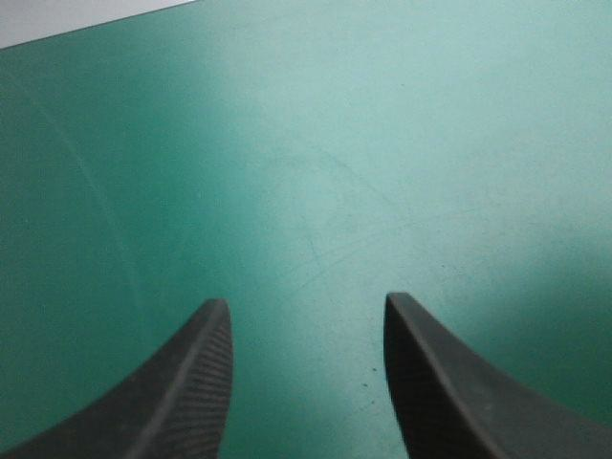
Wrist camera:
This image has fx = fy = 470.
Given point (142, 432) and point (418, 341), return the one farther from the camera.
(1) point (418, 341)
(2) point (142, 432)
1
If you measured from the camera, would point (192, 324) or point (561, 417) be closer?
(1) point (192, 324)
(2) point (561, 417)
2
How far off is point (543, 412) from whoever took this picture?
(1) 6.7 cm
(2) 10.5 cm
1
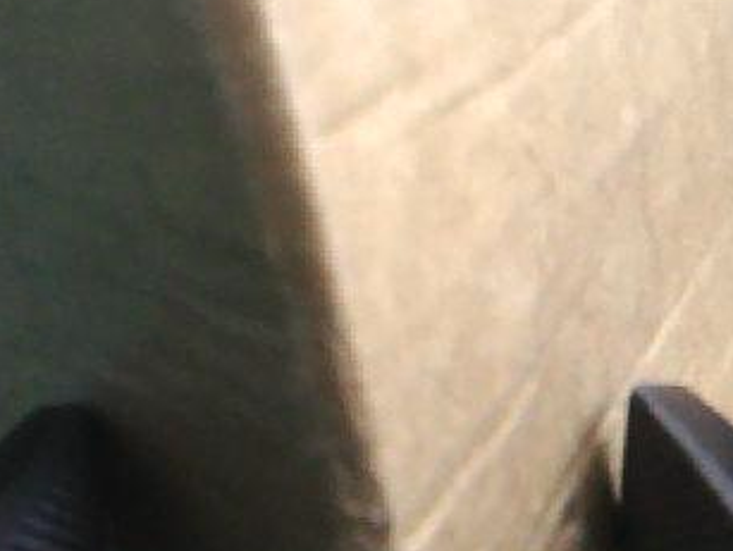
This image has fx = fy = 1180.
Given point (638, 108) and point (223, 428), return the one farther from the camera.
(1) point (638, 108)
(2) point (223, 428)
1
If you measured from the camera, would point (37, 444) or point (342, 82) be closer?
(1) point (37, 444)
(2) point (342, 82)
2
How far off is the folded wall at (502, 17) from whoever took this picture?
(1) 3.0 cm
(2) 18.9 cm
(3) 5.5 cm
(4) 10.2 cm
4
